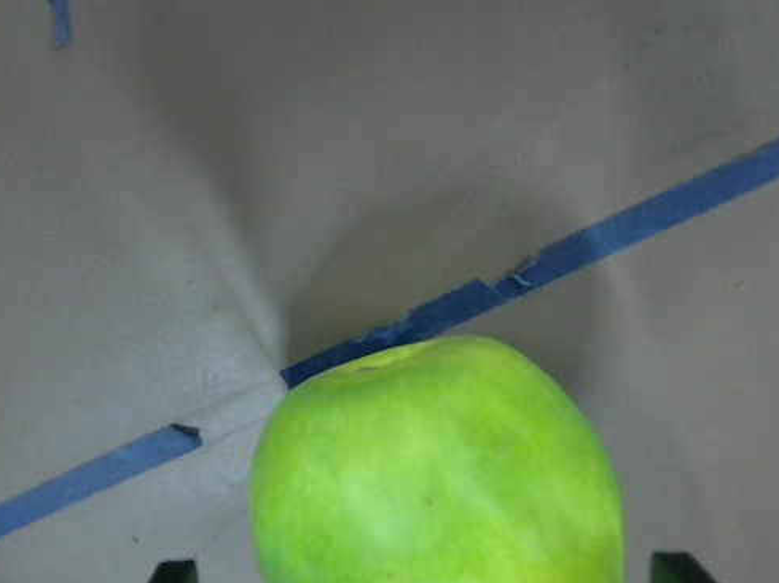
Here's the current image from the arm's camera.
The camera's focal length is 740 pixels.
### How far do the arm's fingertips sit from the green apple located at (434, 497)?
1.2 inches

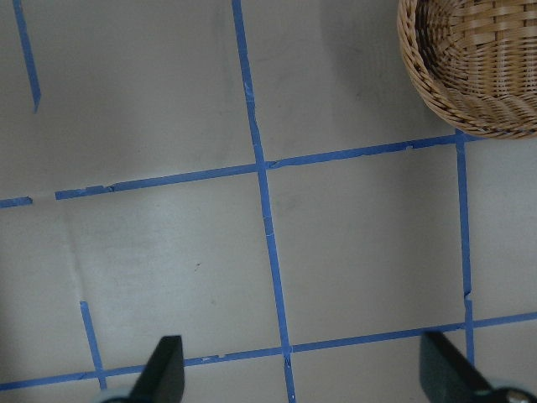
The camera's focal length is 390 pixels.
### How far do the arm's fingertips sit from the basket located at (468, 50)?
15.9 inches

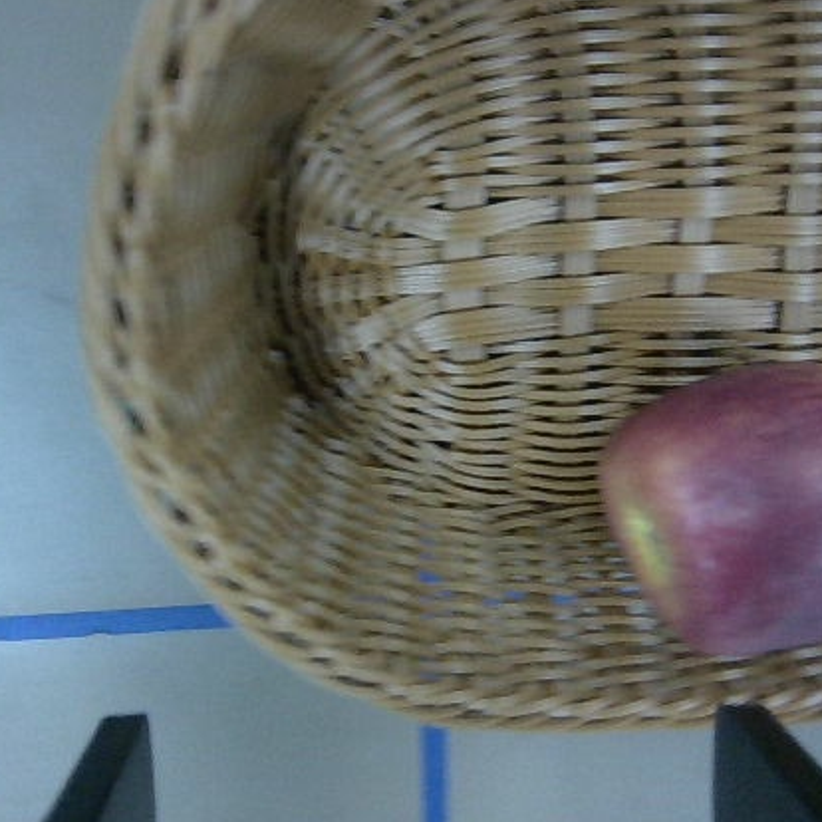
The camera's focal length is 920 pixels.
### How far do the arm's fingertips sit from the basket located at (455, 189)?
5.9 inches

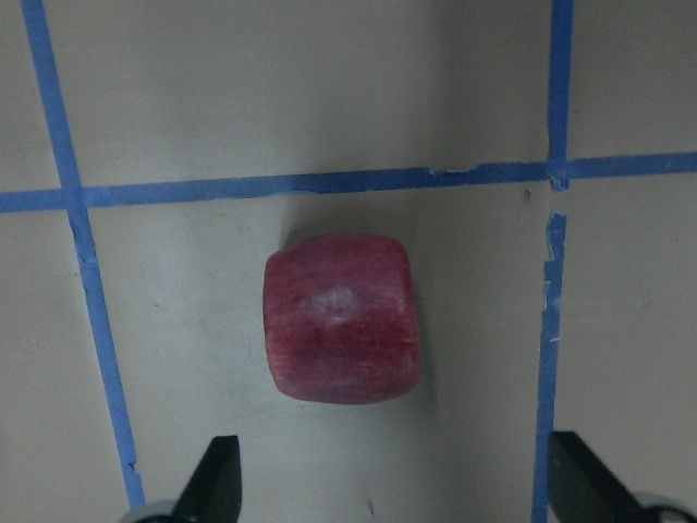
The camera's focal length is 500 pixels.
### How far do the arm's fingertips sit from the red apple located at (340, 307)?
2.3 inches

